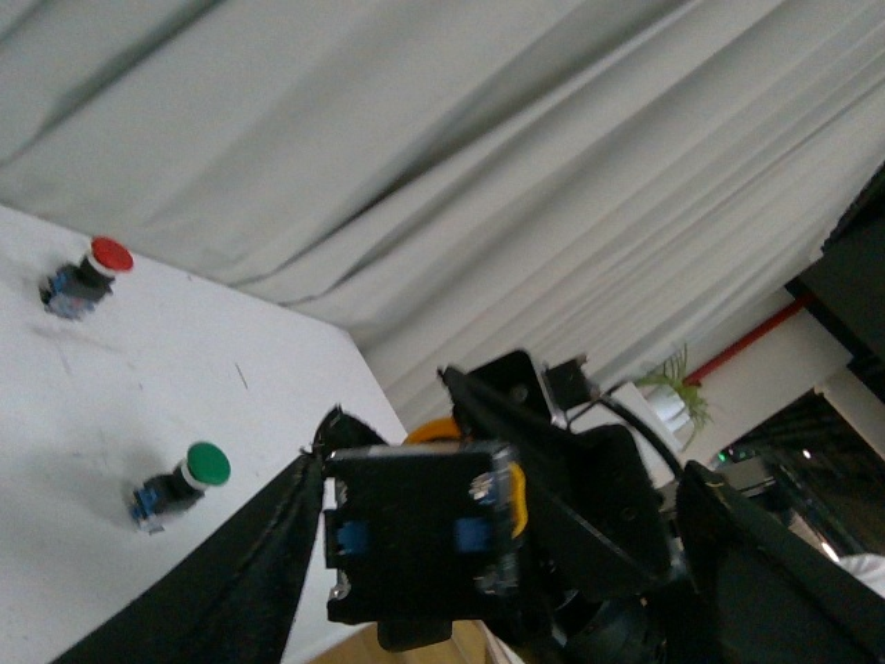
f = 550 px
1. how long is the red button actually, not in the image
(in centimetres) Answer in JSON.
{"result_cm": 8.4}
